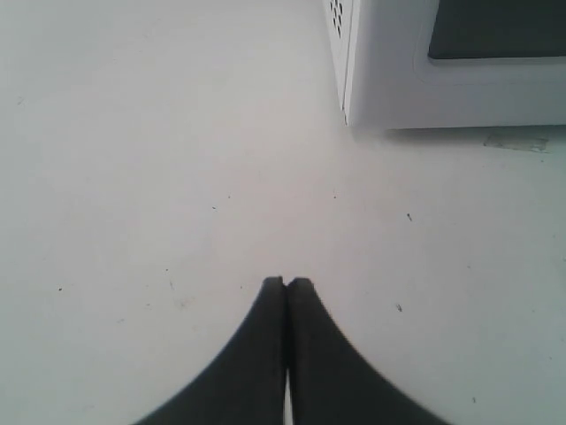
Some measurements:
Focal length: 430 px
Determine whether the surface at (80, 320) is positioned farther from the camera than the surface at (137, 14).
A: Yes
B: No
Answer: B
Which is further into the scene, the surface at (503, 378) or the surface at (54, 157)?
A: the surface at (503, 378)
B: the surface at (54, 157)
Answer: B
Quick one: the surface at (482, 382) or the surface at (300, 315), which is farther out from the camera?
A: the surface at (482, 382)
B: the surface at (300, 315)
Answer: A
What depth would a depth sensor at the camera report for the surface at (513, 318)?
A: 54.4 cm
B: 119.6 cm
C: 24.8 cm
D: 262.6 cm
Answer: C
